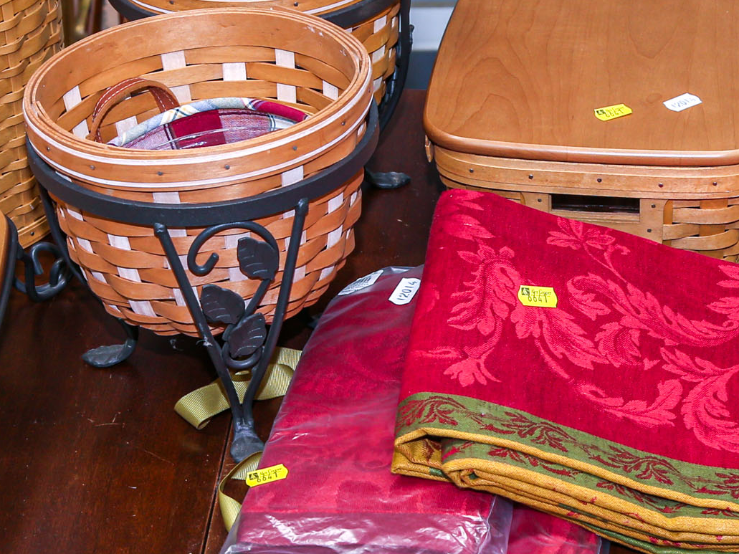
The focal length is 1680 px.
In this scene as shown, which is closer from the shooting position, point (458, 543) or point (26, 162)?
point (458, 543)

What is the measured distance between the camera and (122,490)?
1.30 meters

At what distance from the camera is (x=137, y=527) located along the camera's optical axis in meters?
1.26

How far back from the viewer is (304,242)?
1271 mm

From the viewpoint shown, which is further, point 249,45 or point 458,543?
point 249,45

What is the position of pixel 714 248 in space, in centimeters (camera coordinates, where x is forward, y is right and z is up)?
(138, 29, 2)

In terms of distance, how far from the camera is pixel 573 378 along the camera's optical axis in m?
1.19

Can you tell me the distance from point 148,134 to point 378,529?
16.4 inches

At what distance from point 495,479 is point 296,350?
31cm

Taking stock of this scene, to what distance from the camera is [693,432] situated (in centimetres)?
117

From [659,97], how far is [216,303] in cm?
42

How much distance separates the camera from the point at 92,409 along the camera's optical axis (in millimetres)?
1385

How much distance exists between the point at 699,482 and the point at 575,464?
87mm

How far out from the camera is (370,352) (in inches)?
52.3

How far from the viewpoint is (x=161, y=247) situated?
4.06 feet

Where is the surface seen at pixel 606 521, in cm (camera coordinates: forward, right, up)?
(116, 16, -17)

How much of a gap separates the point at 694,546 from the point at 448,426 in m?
0.20

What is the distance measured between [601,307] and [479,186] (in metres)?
0.18

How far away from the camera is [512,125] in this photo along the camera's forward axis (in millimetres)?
1375

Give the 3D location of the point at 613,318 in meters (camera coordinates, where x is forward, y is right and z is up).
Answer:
(1.25, 0.18, -0.03)

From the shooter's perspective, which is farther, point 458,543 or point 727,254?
point 727,254
